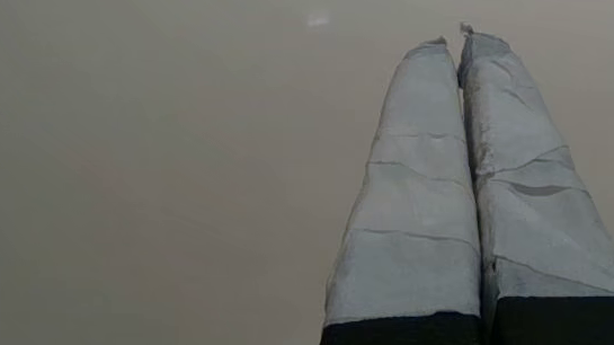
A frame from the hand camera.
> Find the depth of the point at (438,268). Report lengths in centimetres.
That's 8.7 cm.
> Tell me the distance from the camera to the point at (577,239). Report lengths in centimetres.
The point at (577,239) sits about 9.0 cm away.
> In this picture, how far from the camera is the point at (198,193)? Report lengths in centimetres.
It's about 28.9 cm away.
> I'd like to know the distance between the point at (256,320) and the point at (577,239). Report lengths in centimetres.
The distance is about 17.9 cm.
